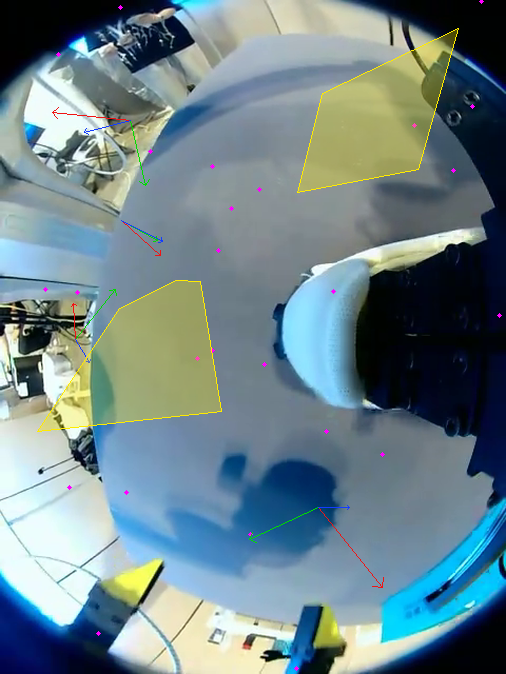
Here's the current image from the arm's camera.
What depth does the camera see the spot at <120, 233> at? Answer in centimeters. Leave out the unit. 23.4
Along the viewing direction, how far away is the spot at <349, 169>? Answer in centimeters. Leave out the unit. 15.2
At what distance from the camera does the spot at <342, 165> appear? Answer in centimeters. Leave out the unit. 15.4
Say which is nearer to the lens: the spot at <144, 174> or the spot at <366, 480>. spot at <366, 480>
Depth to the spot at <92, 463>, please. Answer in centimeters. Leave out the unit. 133.4
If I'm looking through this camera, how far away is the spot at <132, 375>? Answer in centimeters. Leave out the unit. 23.3
